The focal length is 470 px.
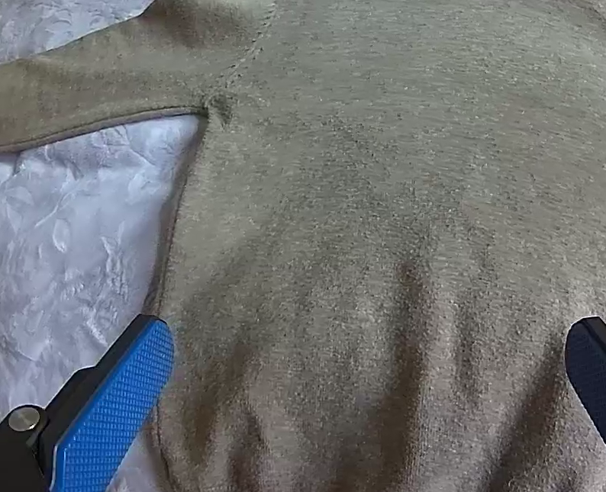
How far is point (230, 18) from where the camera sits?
0.369 meters

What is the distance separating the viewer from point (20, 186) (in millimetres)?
375

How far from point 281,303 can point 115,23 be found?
339 mm

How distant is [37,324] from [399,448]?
0.283 metres

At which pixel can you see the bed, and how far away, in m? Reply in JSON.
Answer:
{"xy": [4, 258], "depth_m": 0.351}

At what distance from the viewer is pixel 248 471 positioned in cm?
27.4

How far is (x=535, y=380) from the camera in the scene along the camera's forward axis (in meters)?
0.237

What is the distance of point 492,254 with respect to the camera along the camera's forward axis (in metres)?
0.272

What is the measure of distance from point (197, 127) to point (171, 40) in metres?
0.102

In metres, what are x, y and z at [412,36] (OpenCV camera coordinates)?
(0.084, -0.163, 0.334)

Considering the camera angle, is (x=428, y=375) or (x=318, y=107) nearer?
(x=428, y=375)

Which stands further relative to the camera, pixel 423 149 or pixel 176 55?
pixel 176 55

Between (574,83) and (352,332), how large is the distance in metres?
0.249

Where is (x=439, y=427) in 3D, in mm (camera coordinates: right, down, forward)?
(73, 105, 244)

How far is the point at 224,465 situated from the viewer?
10.94 inches

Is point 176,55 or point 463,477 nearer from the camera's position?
point 463,477

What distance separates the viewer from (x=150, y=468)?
29.6cm

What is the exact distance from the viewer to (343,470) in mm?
261
